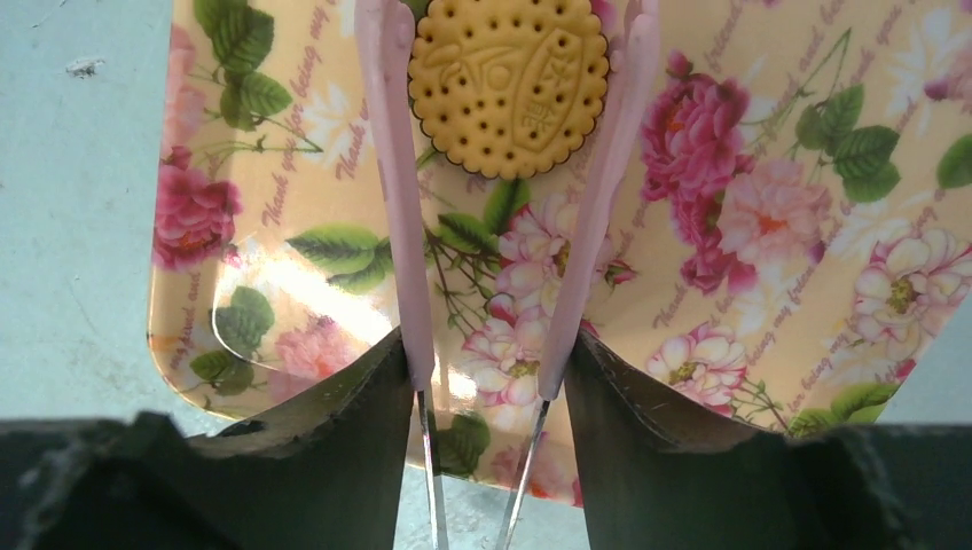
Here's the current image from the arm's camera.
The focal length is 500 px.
1. If you push the floral tray at (784, 268) toward the centre of the photo, on which side of it are you, right or left?
a) right
b) left
a
2. Does the floral tray at (784, 268) appear somewhere other than left of the photo's centre?
a) yes
b) no
a
